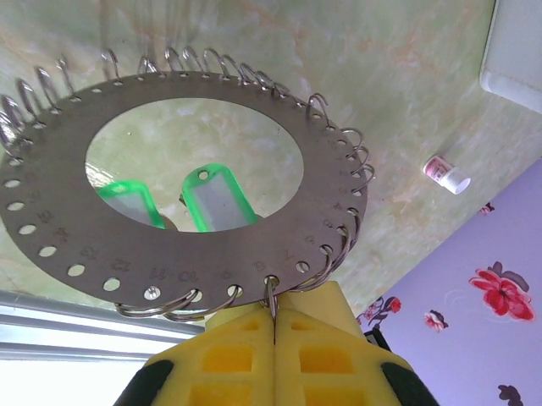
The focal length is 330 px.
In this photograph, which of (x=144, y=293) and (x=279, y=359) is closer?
(x=279, y=359)

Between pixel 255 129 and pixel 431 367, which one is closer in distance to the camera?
pixel 255 129

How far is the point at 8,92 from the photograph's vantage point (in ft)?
0.533

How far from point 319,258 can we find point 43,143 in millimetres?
108

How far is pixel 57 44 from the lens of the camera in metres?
0.160

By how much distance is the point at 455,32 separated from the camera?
30.1 cm

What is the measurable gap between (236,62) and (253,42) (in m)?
0.016

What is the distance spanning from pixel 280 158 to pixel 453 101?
0.743ft

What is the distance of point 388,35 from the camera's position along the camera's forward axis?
263 mm

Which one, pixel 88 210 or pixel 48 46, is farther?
pixel 48 46

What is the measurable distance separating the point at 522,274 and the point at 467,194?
0.219 meters

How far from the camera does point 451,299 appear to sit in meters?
0.687

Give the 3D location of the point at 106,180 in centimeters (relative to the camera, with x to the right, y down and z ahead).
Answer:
(-10.9, -1.5, 21.9)

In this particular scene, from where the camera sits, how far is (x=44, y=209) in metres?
0.101

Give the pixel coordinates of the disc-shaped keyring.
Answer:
(195, 254)

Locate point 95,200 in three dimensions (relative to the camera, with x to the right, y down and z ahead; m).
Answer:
(-0.058, -0.001, 0.108)

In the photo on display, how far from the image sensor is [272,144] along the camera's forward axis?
0.898 feet

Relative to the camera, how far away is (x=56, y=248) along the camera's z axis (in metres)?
0.093
